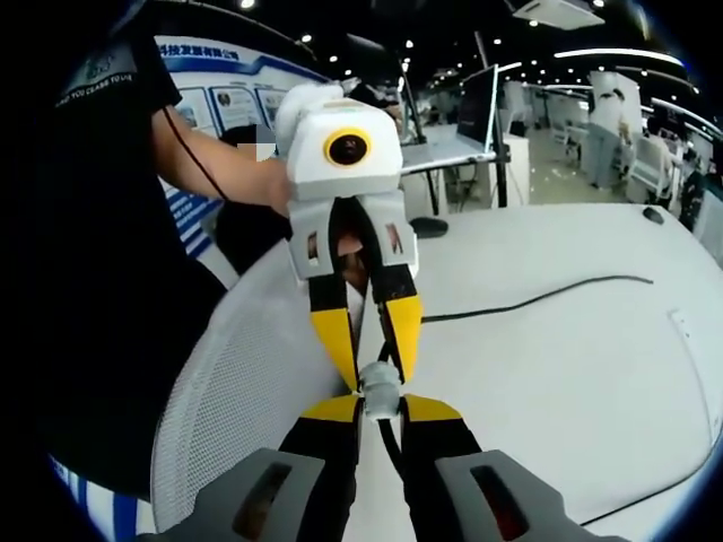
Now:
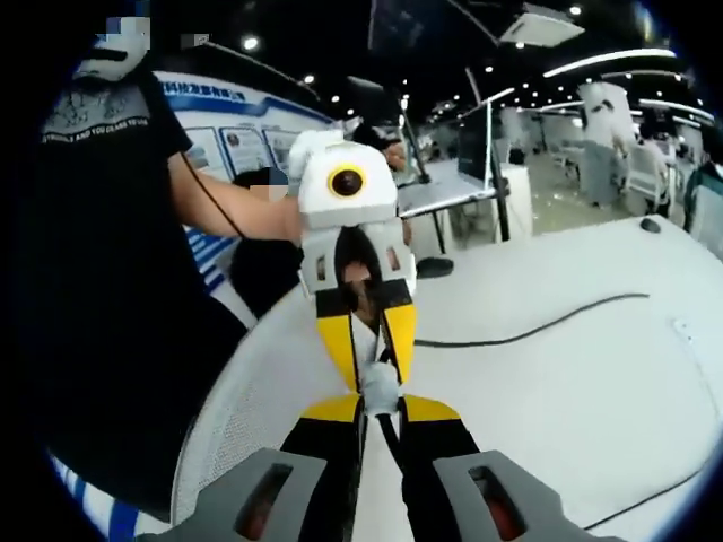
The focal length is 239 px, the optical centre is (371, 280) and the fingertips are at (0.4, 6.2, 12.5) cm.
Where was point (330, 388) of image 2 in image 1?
[312, 356]
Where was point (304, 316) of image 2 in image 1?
[286, 277]
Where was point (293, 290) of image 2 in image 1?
[274, 248]
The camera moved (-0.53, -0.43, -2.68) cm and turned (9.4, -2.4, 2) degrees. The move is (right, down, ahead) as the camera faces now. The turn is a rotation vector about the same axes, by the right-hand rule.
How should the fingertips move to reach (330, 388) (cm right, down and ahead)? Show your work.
In image 1: (312, 356)
Lens distortion: too large to triangulate
Depth by eye ≈ 30.8 cm
Right of the camera ≈ -5.8 cm
Down from the camera ≈ 15.2 cm
From the fingertips = (right, down, depth) - fingertips = (-5.8, 15.2, 30.8) - (0.4, 6.2, 12.5) = (-6.2, 9.0, 18.3) cm
Between the fingers? no
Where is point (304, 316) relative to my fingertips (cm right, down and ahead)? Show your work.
In image 1: (286, 277)
Lens distortion: small
With the camera's turn undone = (286, 277) rotated by (-9.4, 2.4, -2) degrees = (297, 319)
Shift in x = 297 - 304 = -7 px, too small to triangulate
Depth by eye ≈ 34.0 cm
Right of the camera ≈ -9.9 cm
Down from the camera ≈ 5.3 cm
From the fingertips = (right, down, depth) - fingertips = (-9.9, 5.3, 34.0) - (0.4, 6.2, 12.5) = (-10.3, -0.9, 21.5) cm
Between the fingers? no
